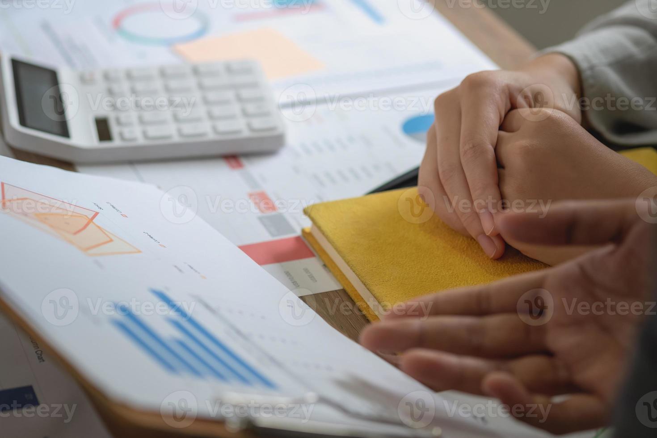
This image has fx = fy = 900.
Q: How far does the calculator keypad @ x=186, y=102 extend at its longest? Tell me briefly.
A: Somewhere around 11.7 cm.
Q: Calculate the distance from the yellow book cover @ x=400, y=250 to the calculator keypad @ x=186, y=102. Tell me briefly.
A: Roughly 17.6 cm.
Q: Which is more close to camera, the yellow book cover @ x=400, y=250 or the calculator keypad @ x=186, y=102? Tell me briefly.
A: The yellow book cover, I think.
